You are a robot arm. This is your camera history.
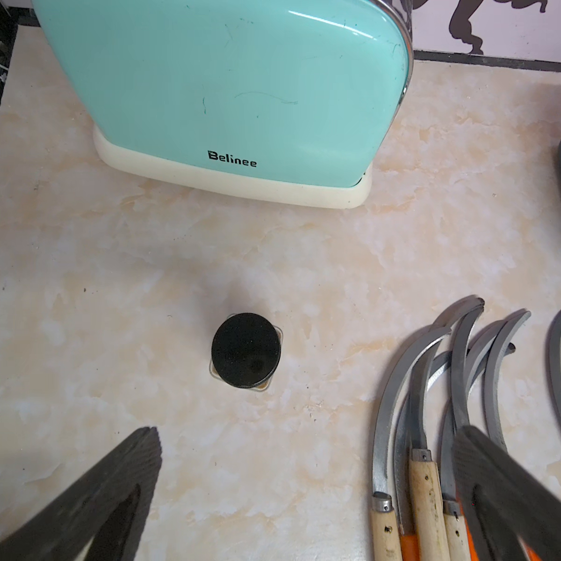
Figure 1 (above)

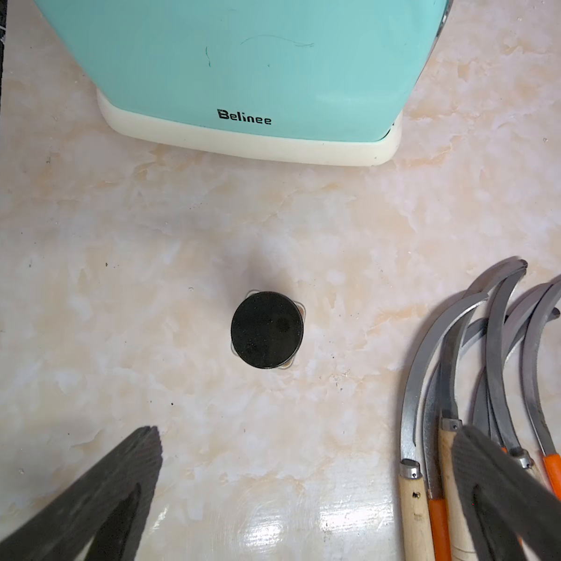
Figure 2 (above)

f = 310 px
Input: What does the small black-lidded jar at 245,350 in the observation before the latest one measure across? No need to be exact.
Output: Around 4 centimeters across.
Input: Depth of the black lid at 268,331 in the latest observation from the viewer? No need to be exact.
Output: Roughly 18 centimeters from the viewpoint.
